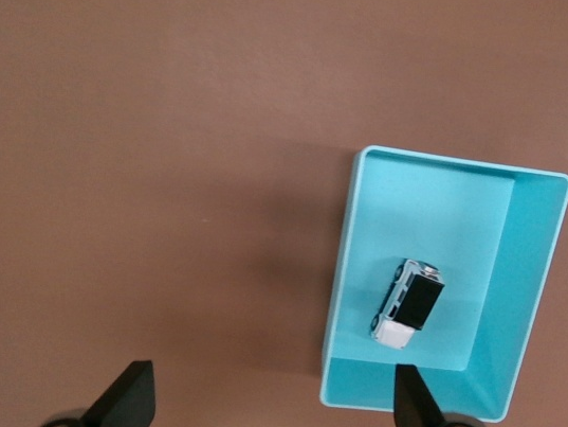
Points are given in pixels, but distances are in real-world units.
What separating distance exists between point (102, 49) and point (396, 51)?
0.363 m

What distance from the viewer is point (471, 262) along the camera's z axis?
1.836 ft

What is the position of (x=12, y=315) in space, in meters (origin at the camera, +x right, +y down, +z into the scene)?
(-0.380, 0.143, 0.585)

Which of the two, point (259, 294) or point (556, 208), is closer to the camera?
point (556, 208)

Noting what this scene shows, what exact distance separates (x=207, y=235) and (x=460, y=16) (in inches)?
16.80

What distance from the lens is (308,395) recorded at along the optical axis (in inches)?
23.76

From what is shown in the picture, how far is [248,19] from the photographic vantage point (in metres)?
0.506

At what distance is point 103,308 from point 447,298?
0.488 m

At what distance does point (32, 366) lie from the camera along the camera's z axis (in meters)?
0.600

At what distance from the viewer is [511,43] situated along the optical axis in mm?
505

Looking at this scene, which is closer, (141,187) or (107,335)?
(141,187)

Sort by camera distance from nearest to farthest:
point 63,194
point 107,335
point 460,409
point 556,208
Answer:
point 556,208 < point 460,409 < point 63,194 < point 107,335

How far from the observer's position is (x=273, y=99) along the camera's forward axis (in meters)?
0.523

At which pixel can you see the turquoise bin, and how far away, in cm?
[342, 266], 46.7 cm

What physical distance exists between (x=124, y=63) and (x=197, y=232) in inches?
9.03

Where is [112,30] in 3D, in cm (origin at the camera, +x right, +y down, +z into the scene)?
(-20.8, -22.2, 51.1)

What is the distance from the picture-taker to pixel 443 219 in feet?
1.796

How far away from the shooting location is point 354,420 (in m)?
0.611
